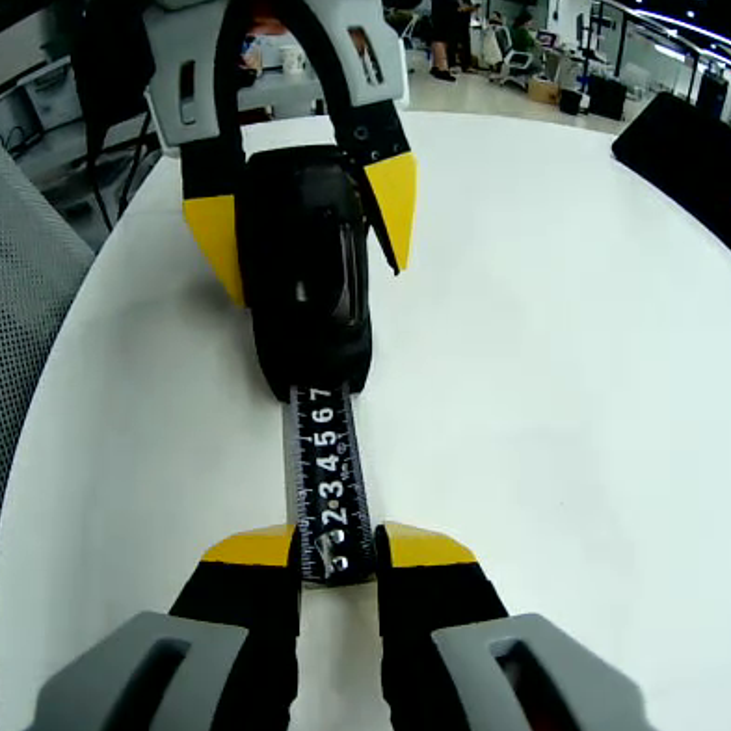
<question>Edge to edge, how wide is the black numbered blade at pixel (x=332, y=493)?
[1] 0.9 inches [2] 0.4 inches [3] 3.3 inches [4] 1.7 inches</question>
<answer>1</answer>
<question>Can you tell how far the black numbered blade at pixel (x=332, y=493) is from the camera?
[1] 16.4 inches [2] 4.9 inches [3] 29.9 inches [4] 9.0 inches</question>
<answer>2</answer>
